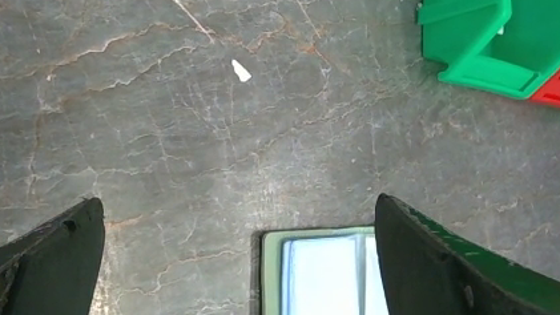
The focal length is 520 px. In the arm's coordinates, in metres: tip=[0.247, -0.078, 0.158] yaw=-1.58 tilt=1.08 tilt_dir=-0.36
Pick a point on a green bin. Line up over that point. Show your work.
Green bin: pixel (500, 12)
Where the gripper would land: (86, 204)
Offset right in the picture ≈ 0.265 m
Offset up in the picture ≈ 0.132 m
Picture right, in the arm's axes = (cos(yaw), sin(yaw)) = (cos(-1.58), sin(-1.58)) = (-0.009, -1.000)
Picture up, in the arm's axes = (-sin(yaw), cos(yaw)) = (1.000, -0.009)
Move = offset right × picture right + offset up × picture up = 0.265 × (-0.009, -1.000) + 0.132 × (1.000, -0.009) = (0.130, -0.266) m
Target = tip + move = (0.247, -0.078) + (0.130, -0.266) = (0.377, -0.344) m
Length of the move = √(0.130² + (-0.266)²) = 0.296 m
Lined up before the move (within 0.02 m)? 0.296 ≥ 0.02, so no
